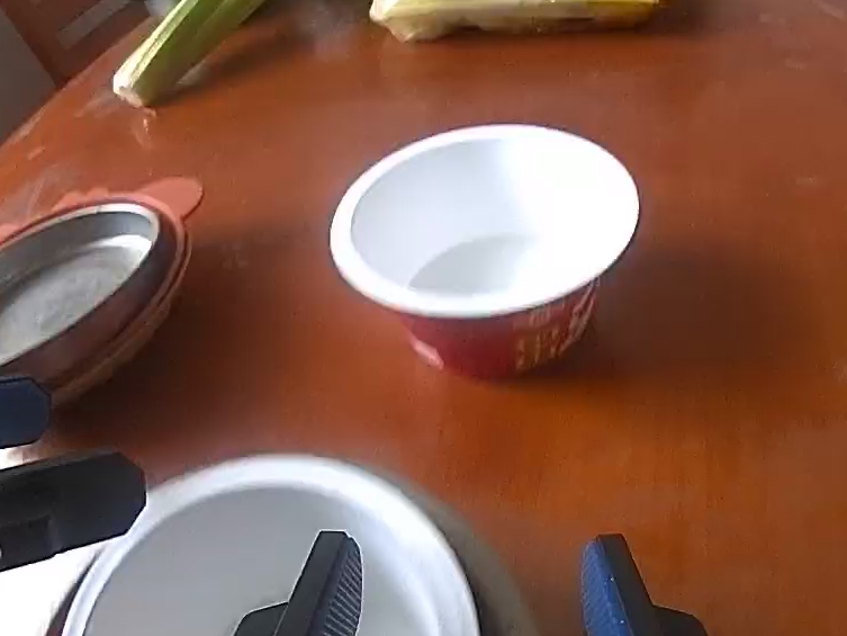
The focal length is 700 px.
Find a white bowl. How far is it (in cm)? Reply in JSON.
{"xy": [487, 218], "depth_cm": 29.2}
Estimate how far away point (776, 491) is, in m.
0.212
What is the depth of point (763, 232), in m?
0.293
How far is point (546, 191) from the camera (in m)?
0.275
